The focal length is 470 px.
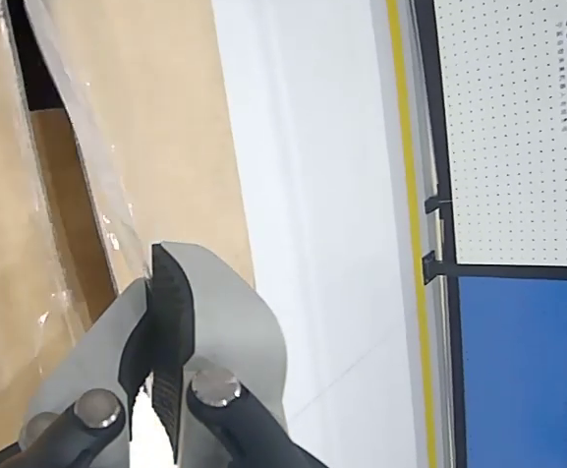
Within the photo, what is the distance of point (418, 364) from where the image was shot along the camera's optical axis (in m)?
2.496

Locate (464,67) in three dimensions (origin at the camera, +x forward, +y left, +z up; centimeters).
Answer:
(223.8, -74.1, 68.4)

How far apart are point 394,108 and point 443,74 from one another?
27.1 centimetres

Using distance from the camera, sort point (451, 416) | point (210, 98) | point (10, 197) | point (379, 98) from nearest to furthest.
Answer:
point (10, 197), point (210, 98), point (379, 98), point (451, 416)

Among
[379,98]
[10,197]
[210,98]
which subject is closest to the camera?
[10,197]

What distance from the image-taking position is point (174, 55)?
0.224 m

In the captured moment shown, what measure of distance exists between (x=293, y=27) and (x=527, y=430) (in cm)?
215.1

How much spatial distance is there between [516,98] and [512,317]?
96.6cm

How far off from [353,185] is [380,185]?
0.216 metres

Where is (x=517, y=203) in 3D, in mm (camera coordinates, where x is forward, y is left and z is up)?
(2266, -959, 107)

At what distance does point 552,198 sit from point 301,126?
1150mm

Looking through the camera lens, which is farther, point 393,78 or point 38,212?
point 393,78

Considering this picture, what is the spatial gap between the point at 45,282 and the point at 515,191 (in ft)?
7.695

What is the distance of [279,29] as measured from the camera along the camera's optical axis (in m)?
1.605

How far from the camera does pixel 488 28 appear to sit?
2154mm

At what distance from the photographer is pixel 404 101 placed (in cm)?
230.9

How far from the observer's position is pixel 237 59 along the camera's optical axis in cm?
144.8

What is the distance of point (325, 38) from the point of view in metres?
1.815

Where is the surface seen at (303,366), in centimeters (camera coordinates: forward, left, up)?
(172.6, -5.0, -49.4)

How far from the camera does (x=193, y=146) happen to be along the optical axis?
23.5 centimetres

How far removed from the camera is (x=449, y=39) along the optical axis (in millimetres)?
2246

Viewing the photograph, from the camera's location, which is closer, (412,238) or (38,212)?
(38,212)

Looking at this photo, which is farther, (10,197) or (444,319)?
(444,319)
